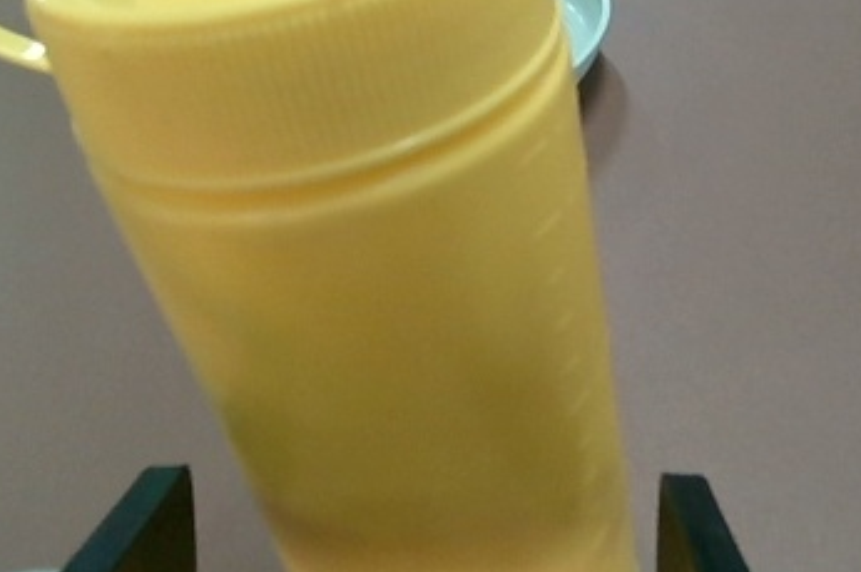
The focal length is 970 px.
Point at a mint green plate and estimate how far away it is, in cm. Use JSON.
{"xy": [586, 3], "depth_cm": 41.6}
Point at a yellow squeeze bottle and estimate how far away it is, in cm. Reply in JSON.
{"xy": [299, 23], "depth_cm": 9.0}
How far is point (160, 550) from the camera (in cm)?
14.0
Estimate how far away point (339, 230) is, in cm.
10.0
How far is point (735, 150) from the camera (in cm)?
34.1
